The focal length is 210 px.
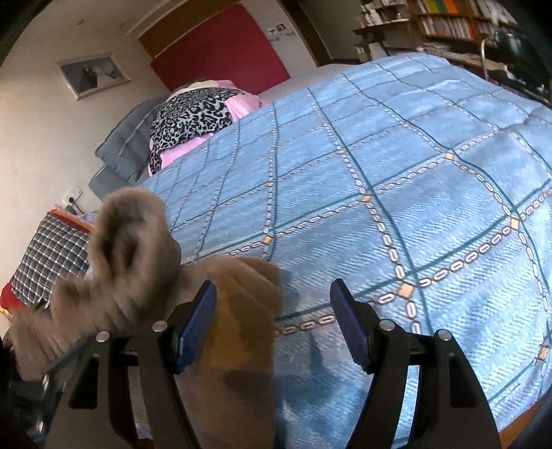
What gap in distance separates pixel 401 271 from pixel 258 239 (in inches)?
7.39

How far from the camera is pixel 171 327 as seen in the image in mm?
69

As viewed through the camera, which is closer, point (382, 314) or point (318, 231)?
point (382, 314)

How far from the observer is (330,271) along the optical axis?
18.5 cm

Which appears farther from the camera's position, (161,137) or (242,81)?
(242,81)

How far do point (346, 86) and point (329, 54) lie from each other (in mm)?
4218

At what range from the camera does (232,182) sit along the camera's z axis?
44.4 centimetres

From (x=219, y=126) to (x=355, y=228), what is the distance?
40.86 inches

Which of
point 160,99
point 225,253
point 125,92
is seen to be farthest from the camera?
point 160,99

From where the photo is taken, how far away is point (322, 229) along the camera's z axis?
238 millimetres

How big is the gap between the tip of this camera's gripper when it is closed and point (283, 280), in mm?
80

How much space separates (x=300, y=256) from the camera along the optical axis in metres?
0.225

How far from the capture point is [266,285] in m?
0.161

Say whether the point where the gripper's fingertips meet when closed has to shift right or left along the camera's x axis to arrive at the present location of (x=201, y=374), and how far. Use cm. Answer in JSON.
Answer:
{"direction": "left", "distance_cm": 4.5}

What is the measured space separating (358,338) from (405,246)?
123 mm

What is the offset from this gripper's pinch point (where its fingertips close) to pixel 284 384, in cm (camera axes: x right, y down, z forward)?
(0.8, 8.2, -0.1)

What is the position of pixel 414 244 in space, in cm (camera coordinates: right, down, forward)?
(12.3, 1.4, 15.3)

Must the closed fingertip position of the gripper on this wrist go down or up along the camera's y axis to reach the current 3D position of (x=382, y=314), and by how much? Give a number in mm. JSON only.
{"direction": "down", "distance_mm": 26}

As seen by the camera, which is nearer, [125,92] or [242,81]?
[125,92]

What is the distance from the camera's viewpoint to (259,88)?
289.3cm

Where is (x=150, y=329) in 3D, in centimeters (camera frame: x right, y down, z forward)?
(-4.8, 3.9, 6.6)

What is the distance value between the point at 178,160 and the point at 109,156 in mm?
916

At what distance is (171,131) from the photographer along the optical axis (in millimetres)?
1042

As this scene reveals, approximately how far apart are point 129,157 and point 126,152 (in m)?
0.051

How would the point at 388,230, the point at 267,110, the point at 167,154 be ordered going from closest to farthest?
the point at 388,230, the point at 267,110, the point at 167,154

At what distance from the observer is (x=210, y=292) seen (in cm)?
10.2

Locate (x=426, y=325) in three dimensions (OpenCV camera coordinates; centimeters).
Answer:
(10.6, 6.6, 10.5)
